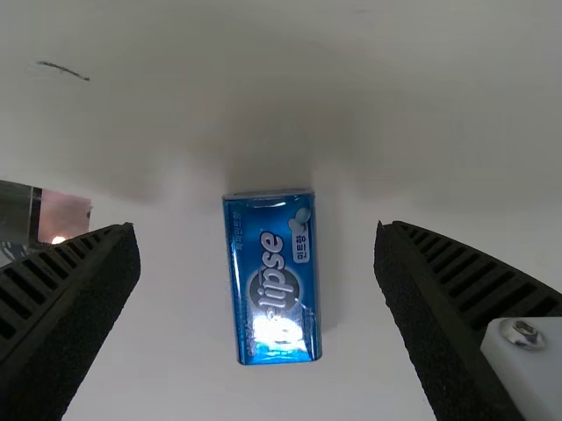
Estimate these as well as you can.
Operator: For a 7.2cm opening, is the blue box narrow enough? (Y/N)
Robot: Y.
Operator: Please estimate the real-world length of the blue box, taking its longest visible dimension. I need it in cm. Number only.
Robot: 8
